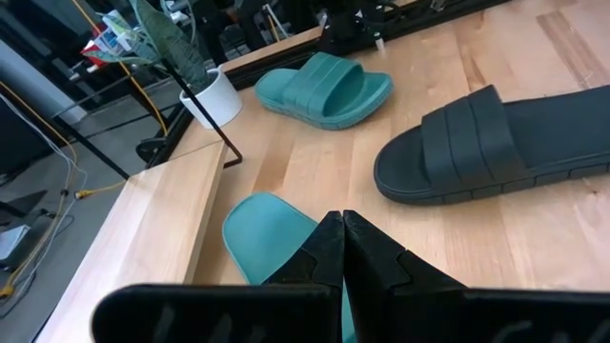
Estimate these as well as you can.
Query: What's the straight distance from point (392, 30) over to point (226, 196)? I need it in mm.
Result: around 389 millimeters
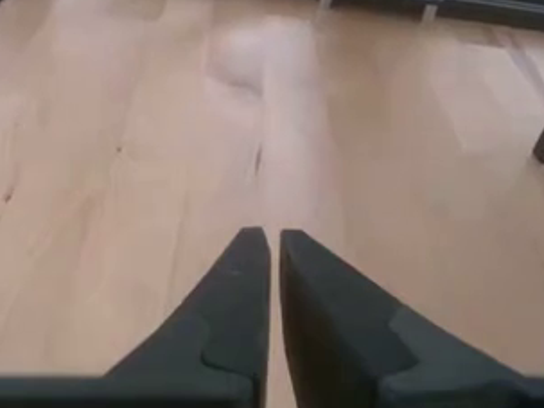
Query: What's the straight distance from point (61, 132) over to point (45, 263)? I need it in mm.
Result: around 115 millimeters
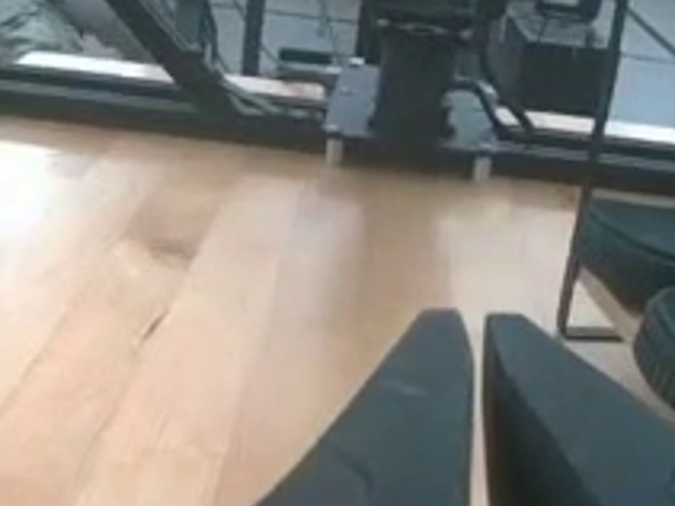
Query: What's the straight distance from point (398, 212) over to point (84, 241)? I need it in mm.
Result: around 202 millimeters
